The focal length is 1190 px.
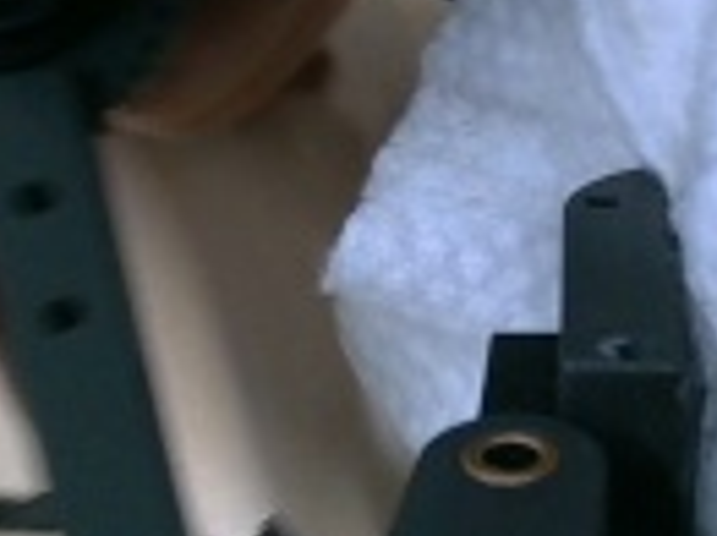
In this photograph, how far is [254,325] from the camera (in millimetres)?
189

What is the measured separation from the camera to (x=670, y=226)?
0.085 meters

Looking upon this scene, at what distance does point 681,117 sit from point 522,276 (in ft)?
0.061

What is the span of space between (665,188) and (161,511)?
51mm

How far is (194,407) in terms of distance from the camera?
186 millimetres

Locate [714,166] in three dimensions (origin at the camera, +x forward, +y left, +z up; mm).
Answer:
(90, -28, 8)

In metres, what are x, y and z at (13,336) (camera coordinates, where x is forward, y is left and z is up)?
(0.112, 0.029, -0.006)

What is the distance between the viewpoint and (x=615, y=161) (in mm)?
95

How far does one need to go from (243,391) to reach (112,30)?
0.256 ft

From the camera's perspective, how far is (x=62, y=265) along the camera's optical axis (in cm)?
11.2

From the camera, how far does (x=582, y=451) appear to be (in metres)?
0.067

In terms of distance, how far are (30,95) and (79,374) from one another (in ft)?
0.086

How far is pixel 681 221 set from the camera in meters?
0.090

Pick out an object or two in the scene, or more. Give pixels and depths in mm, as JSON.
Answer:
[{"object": "wipe", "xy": [708, 41], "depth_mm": 96}]

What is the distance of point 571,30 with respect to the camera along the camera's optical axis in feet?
0.317
